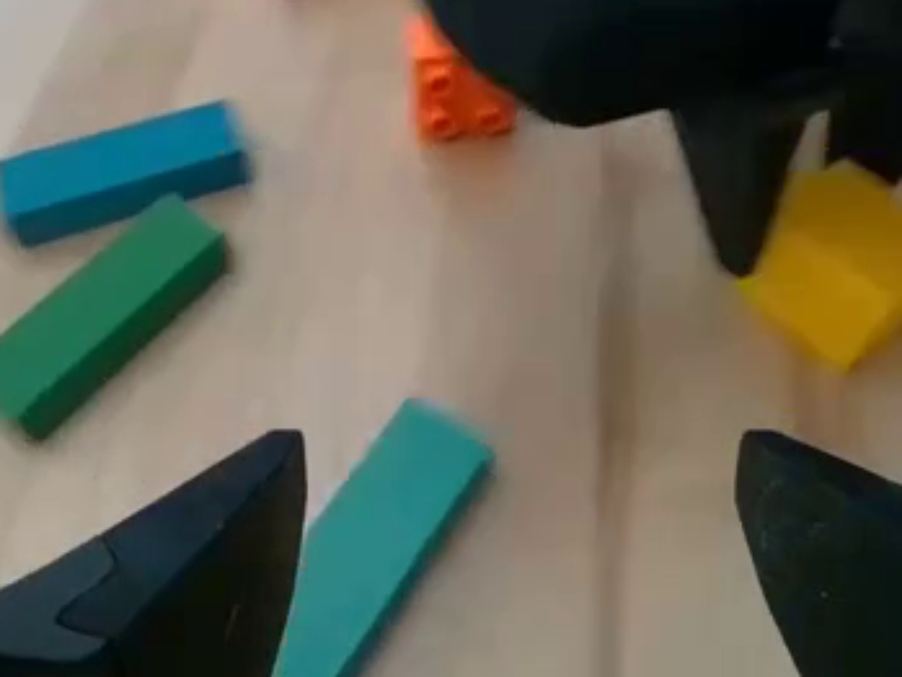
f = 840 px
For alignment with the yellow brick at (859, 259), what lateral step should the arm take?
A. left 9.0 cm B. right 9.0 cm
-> B
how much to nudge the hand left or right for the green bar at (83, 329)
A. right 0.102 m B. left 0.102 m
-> B
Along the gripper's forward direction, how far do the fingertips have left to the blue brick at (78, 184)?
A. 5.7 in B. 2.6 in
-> A
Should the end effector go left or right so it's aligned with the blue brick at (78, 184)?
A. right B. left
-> B
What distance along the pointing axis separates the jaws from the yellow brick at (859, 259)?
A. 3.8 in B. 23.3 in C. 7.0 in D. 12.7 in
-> A
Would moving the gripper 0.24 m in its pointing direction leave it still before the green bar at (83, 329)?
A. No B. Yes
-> A
